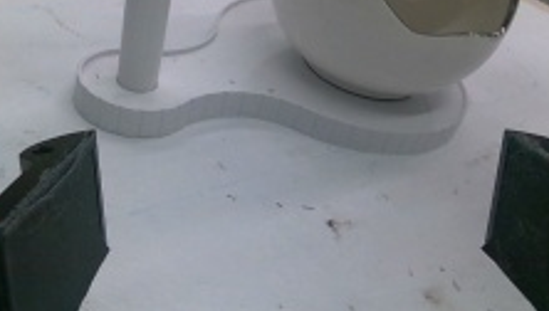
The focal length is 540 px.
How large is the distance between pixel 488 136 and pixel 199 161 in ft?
0.65

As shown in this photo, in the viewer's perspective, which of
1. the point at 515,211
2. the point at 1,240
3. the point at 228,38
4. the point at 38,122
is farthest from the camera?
the point at 228,38

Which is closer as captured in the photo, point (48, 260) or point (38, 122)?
point (48, 260)

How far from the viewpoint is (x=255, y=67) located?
30.9 centimetres

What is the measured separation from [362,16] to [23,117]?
0.545 feet

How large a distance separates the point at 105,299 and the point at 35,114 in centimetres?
10.8

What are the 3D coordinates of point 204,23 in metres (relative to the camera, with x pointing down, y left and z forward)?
(-0.083, 0.045, 0.337)

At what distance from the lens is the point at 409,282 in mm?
228

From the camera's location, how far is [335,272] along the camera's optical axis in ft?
0.73

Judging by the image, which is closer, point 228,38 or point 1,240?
point 1,240

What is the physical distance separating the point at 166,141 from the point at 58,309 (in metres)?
0.18

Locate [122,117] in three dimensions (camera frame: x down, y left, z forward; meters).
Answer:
(-0.018, 0.071, 0.248)

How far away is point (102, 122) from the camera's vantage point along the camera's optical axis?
24.9 cm

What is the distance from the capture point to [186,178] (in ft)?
0.79

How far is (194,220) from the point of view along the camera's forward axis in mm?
222

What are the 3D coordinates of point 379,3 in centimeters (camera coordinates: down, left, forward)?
(-7.1, -4.9, 25.4)

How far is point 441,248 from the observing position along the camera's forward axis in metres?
0.25

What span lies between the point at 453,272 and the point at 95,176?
18.8 centimetres

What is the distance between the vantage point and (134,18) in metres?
0.24

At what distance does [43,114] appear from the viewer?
0.811ft

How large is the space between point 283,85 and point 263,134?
35 millimetres

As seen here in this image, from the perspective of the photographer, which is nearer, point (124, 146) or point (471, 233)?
point (124, 146)

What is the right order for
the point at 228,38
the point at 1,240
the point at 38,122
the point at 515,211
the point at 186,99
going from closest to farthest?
the point at 1,240 → the point at 515,211 → the point at 38,122 → the point at 186,99 → the point at 228,38
